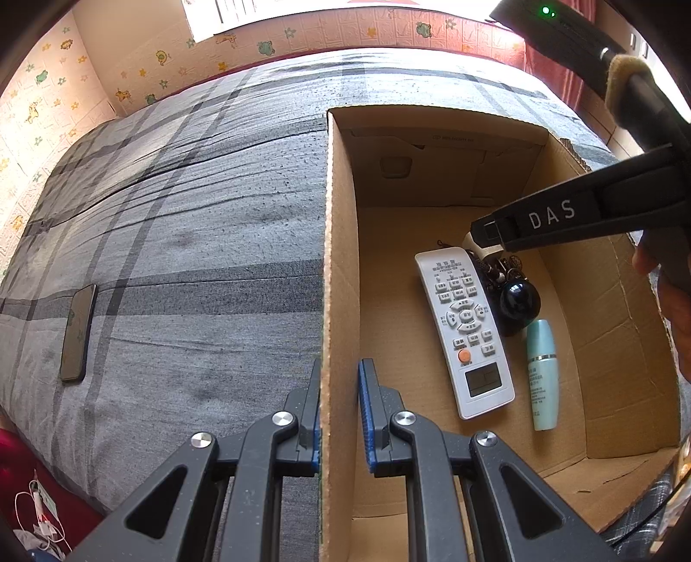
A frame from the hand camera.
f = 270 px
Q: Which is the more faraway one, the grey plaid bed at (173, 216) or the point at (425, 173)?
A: The grey plaid bed at (173, 216) is more distant.
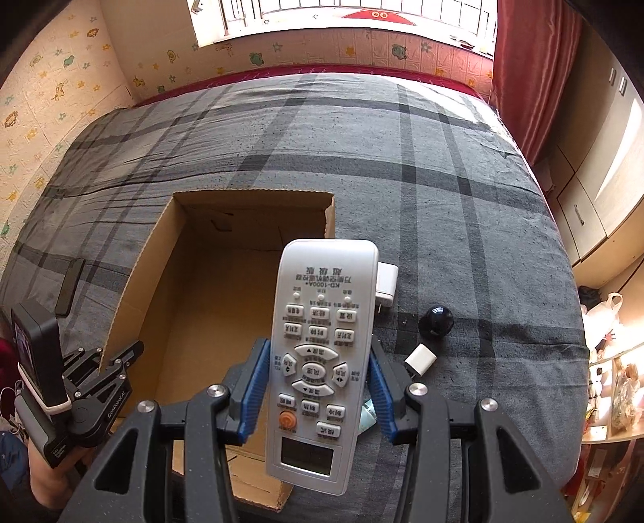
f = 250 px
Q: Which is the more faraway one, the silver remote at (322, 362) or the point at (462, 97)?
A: The point at (462, 97) is more distant.
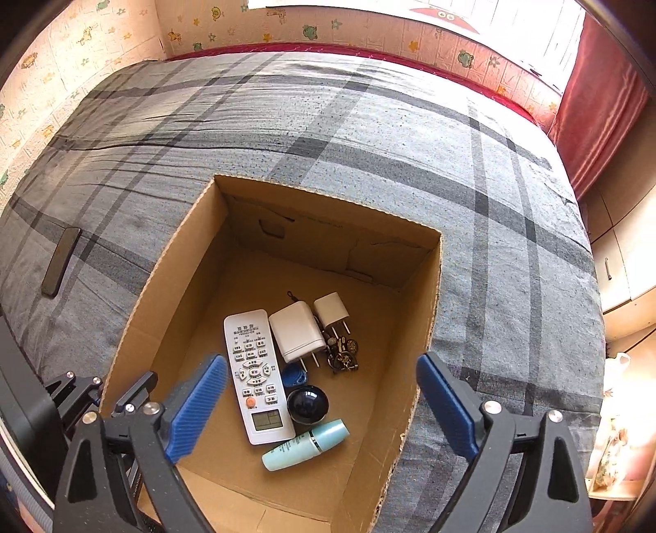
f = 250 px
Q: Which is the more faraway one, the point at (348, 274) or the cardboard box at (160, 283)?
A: The point at (348, 274) is more distant.
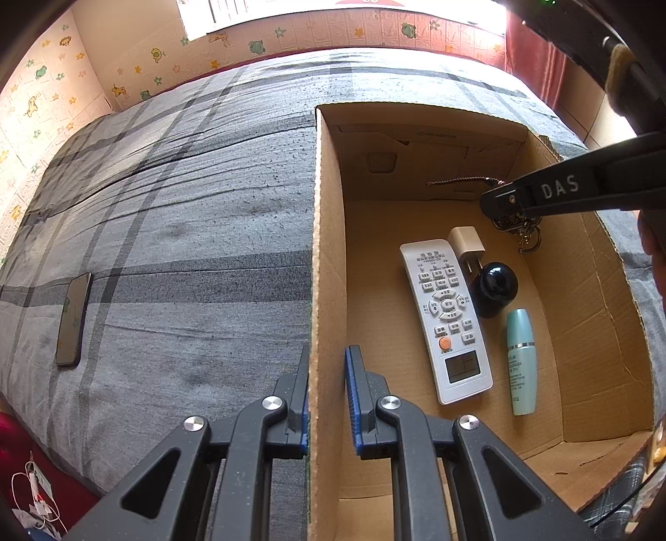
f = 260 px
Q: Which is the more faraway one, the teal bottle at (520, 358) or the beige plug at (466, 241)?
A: The beige plug is more distant.
